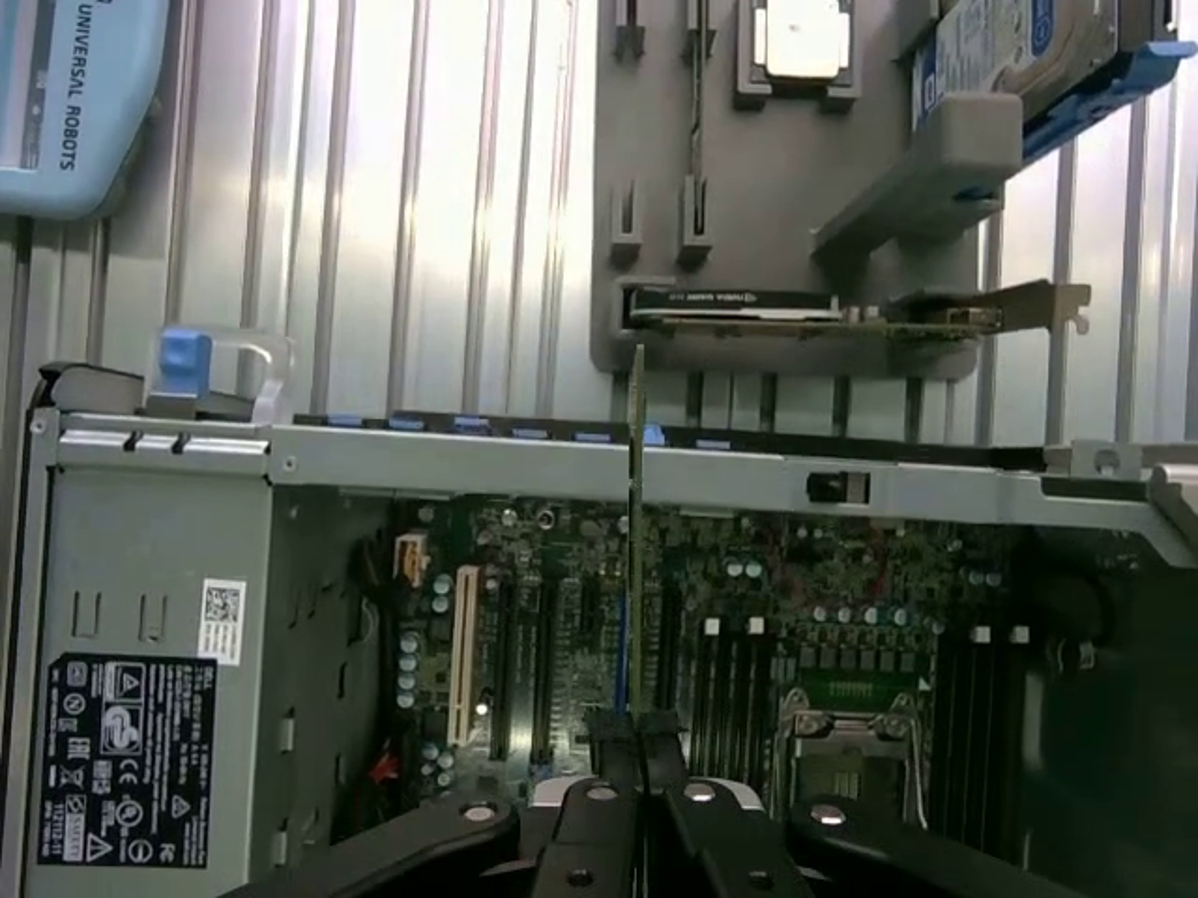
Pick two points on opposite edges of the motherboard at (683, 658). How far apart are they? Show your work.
Physical span ≈ 29.3 cm
Opposite edges: (399, 644), (977, 674)
Span in the image = √((977 − 399)² + (674 − 644)²) = 579 px
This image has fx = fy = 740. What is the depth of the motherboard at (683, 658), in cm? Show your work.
Depth = focal length × physical span / span in the image = 740 × 29.3 / 579 = 37.4 cm
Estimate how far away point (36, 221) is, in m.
0.379
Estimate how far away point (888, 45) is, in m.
0.394
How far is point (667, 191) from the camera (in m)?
0.386
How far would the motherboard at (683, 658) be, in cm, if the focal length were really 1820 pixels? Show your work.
Depth = focal length × physical span / span in the image = 1820 × 29.3 / 579 = 92.1 cm
